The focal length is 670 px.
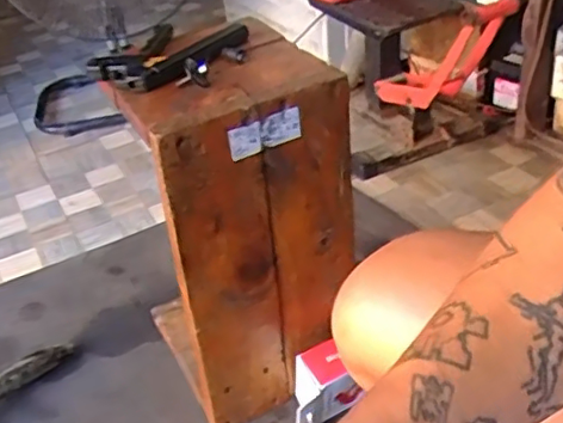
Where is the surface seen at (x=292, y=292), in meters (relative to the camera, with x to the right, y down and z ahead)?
(0.012, 0.087, 0.731)

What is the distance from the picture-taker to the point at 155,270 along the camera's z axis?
1.050 m

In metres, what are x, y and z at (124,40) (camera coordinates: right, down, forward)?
(-0.385, -0.420, 1.626)

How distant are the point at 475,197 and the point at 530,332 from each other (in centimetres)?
89.1

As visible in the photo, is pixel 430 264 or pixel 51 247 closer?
pixel 430 264

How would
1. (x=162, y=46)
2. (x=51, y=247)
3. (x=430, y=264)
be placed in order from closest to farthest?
1. (x=430, y=264)
2. (x=162, y=46)
3. (x=51, y=247)

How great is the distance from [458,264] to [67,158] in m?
1.130

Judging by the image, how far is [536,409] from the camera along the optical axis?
307 millimetres

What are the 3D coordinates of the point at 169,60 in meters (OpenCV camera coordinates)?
(-0.107, -0.145, 0.638)

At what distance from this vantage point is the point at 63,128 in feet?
4.875

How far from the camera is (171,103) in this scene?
60.9 cm

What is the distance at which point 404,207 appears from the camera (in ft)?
3.850

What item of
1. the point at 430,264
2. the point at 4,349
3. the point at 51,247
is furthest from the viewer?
the point at 51,247

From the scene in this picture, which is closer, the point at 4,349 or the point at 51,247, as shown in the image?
the point at 4,349

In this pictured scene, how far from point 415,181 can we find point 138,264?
516 mm

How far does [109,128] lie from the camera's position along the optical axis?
1482 mm

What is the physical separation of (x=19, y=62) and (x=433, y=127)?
120.5 centimetres

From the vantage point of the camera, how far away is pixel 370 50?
140.6 centimetres

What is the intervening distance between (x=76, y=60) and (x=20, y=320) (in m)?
1.050

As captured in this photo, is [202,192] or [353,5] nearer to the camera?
[202,192]

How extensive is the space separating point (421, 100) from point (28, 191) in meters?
0.760

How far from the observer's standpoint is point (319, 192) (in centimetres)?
67.9

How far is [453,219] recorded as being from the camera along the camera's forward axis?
1.137 metres
